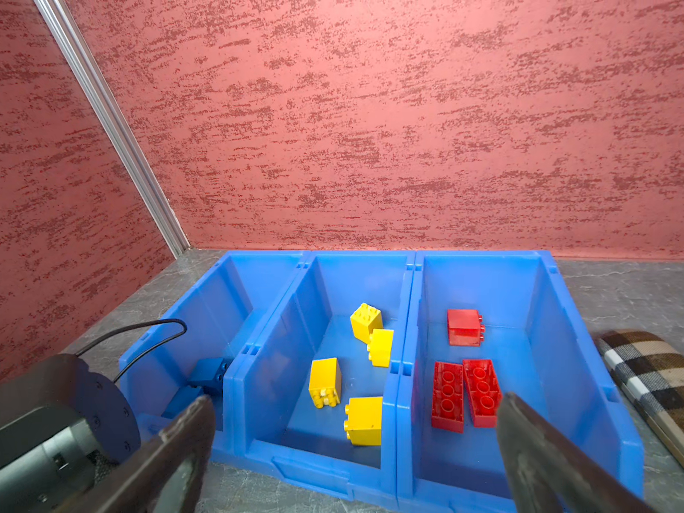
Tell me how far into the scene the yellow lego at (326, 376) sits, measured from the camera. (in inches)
Approx. 13.5 inches

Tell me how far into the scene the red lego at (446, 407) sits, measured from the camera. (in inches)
Approx. 12.1 inches

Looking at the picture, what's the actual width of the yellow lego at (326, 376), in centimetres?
Approx. 3.7 centimetres

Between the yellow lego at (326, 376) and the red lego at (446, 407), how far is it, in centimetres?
Approx. 13.6 centimetres

